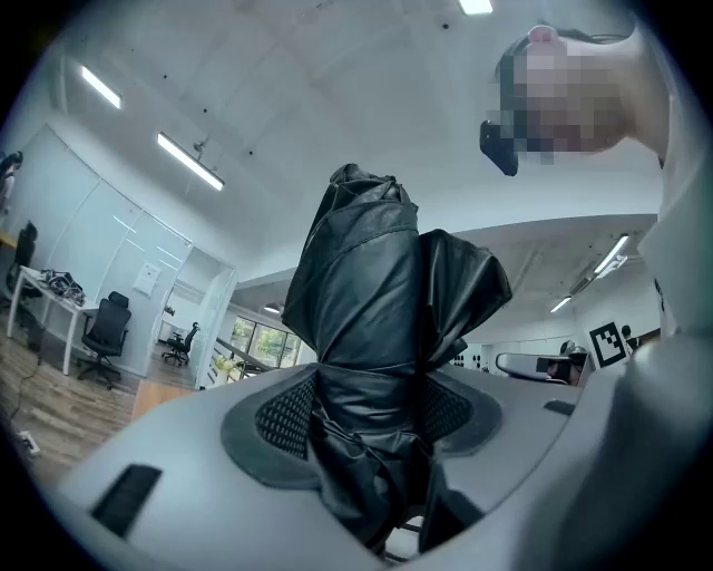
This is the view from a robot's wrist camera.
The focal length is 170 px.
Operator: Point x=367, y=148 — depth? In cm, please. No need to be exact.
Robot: About 129 centimeters
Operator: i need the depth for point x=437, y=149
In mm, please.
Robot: About 1130 millimeters
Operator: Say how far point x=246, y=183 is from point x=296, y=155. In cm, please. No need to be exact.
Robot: About 78 centimeters
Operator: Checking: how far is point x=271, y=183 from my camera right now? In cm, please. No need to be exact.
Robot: About 172 centimeters
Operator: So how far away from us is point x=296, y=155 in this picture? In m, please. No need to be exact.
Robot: About 1.42 meters
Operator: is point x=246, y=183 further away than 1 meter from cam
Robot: Yes
